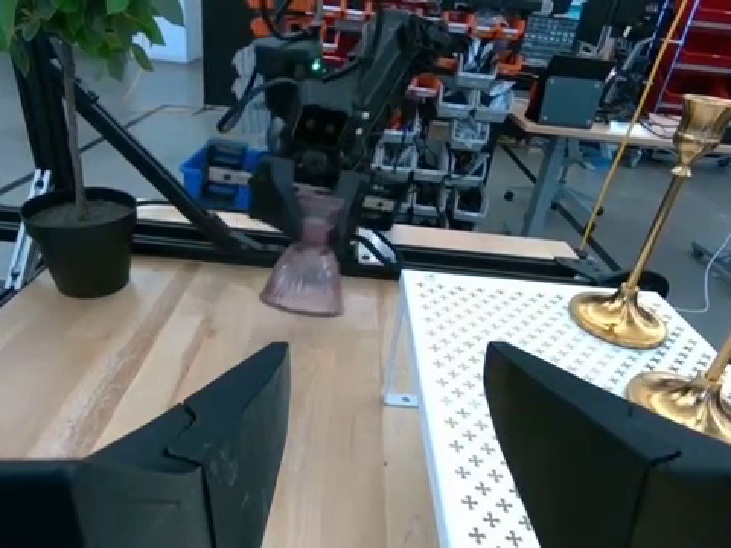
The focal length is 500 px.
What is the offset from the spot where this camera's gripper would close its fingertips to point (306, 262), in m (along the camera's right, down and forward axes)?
(-0.050, -0.028, 0.271)

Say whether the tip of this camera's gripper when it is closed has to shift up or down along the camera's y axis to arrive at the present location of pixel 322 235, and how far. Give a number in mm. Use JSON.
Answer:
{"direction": "up", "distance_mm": 49}

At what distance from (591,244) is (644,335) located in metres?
2.81

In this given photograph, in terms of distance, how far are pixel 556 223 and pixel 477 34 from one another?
1.50 metres

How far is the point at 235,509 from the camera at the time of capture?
0.225ft

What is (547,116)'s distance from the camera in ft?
6.76

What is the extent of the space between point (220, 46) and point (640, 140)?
3.79 meters

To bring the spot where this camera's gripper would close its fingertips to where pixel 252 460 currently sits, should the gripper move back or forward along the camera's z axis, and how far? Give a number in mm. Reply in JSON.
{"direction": "back", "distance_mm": 34}

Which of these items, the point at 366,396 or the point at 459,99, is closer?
the point at 366,396

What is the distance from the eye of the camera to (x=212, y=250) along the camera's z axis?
2.123ft

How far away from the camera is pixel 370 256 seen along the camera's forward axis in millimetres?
674

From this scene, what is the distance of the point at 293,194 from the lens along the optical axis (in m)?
0.38

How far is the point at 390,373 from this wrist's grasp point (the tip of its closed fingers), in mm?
384

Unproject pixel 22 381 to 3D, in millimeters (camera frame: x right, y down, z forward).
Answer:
(-315, 98, 429)

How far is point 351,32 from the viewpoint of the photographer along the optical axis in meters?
2.10

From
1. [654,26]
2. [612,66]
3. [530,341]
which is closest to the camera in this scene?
[530,341]

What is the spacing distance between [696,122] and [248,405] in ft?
1.07

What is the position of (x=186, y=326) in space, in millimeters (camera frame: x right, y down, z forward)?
(-196, 58, 527)

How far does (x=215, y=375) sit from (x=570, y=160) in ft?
8.63

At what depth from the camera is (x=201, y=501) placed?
0.185 feet

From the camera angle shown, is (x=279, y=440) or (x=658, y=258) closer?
(x=279, y=440)

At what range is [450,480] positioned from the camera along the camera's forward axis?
0.764ft

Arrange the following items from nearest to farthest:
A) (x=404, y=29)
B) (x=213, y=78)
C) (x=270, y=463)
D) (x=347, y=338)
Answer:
(x=270, y=463), (x=347, y=338), (x=404, y=29), (x=213, y=78)

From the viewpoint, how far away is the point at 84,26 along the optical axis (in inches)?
15.28

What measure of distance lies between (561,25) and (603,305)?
4892mm

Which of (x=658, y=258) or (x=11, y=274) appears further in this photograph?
(x=658, y=258)

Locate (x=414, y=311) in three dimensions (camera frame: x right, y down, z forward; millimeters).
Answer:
(35, 27, 356)
